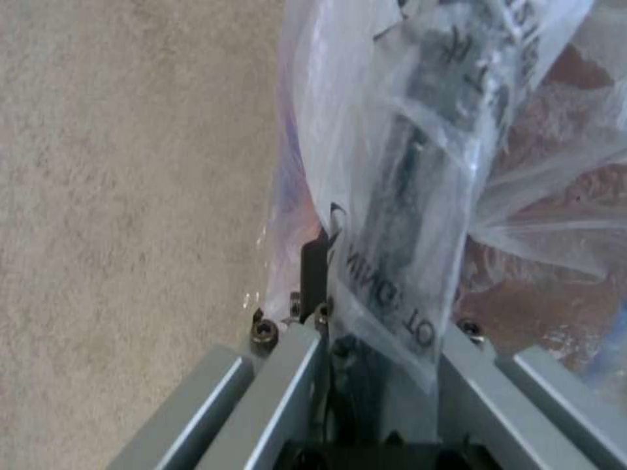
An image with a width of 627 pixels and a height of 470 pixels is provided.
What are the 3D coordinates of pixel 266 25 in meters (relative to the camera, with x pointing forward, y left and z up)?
(0.440, 0.065, 0.218)

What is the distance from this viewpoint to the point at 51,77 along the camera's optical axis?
0.413 m

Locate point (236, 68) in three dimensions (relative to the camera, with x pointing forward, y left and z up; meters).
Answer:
(0.439, 0.107, 0.172)

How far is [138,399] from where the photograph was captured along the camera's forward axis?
1.440ft

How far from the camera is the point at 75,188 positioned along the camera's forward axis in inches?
16.71

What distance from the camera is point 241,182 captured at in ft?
1.470

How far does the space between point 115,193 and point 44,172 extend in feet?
0.305

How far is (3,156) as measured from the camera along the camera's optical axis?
0.413 metres

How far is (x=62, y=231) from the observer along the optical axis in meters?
0.426

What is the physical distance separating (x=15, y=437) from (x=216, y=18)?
512 millimetres

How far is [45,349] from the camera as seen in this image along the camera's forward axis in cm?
43.2

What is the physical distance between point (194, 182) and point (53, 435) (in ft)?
1.075

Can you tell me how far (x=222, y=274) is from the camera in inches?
17.55

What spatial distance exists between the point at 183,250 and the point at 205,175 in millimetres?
84

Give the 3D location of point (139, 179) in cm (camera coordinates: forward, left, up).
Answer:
(43.2, 23.7, 5.6)

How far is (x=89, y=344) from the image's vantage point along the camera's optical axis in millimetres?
436

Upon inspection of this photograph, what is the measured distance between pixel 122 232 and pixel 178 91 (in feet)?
0.537

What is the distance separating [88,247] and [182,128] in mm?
176
